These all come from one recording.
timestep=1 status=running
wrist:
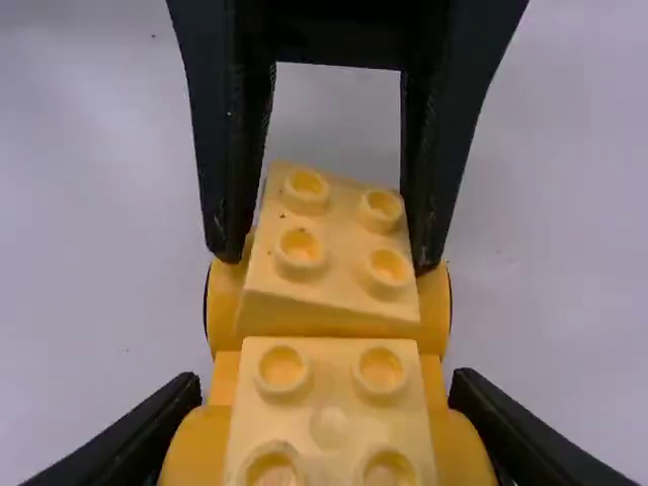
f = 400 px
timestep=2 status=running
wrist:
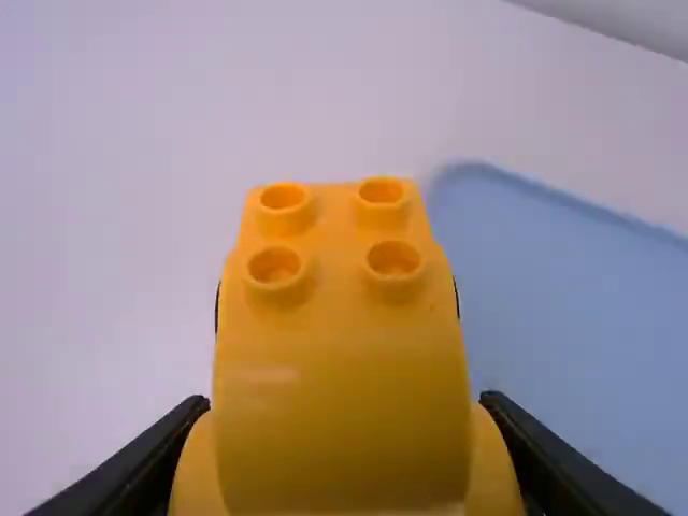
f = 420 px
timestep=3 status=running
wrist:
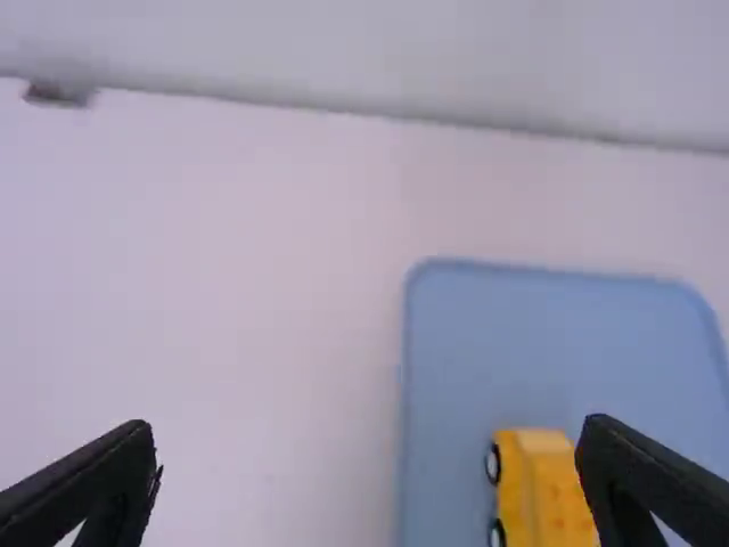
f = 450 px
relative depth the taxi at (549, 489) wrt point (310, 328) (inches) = -3.7
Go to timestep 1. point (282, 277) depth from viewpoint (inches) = 2.9
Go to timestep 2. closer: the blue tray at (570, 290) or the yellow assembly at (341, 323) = yellow assembly
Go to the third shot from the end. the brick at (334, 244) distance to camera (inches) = 3.1
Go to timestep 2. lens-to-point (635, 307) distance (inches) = 10.3
